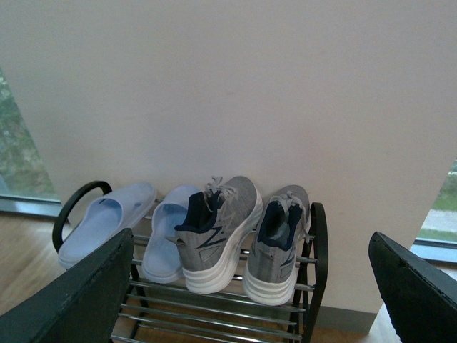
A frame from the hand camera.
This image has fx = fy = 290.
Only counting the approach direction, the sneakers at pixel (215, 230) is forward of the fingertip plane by 27.4 cm.
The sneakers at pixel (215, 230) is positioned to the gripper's left.
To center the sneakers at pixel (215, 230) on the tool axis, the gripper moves 3.0 cm left and 23.5 cm down.
